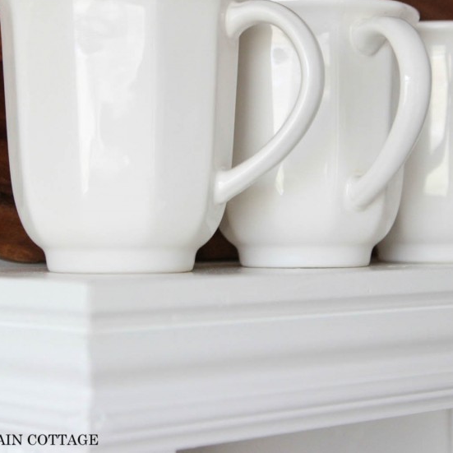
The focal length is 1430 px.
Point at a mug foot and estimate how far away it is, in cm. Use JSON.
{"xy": [119, 261], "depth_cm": 50.9}
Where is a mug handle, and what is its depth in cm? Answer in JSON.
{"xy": [301, 105], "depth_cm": 50.9}
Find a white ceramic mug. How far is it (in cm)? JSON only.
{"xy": [132, 109], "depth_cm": 50.3}
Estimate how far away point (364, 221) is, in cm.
55.5
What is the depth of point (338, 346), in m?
0.505
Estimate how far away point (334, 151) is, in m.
0.549
